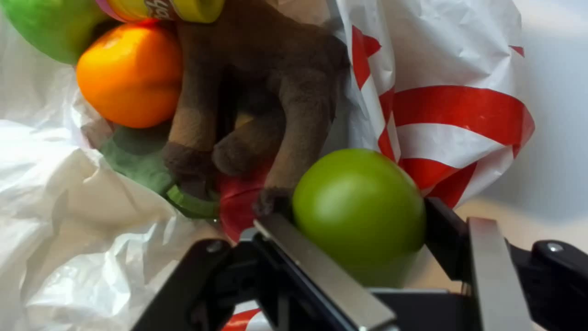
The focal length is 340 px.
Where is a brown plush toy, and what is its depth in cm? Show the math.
Pixel: (278, 55)
Opposite edges: (184, 73), (326, 136)
Span in pixels = sqrt((326 - 184)^2 + (136 - 73)^2) = 155 px
True span ≈ 9.5 cm
Depth = focal length * true span / span in pixels = 340 * 9.5 / 155 = 20.8 cm
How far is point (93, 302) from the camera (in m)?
0.202
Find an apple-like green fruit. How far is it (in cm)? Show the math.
Pixel: (358, 203)
Opposite edges: (312, 166), (415, 256)
Span in pixels = sqrt((415 - 312)^2 + (256 - 166)^2) = 137 px
True span ≈ 5.6 cm
Depth = focal length * true span / span in pixels = 340 * 5.6 / 137 = 13.9 cm
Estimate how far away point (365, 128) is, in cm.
20.1
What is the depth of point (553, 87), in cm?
22.1
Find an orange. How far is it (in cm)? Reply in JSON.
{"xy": [129, 65], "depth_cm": 20.9}
